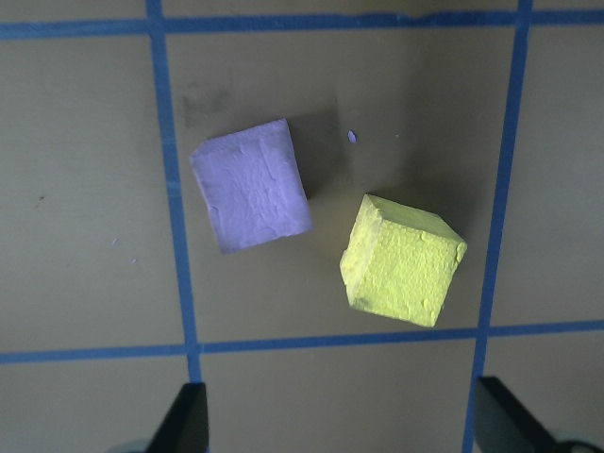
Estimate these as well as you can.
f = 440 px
How far do you reckon the spot at pixel x=306, y=381 is from the spot at pixel x=34, y=303 (centimeters)?
22.4
Which one is deeper in the image, the spot at pixel x=554, y=424 or the spot at pixel x=275, y=152?
spot at pixel x=554, y=424
Estimate how far from the lens the spot at pixel x=184, y=49 is. Report lengths in centimeters.
28.0
What's the range from the camera to the spot at pixel x=306, y=381 (centimeters)?
37.0
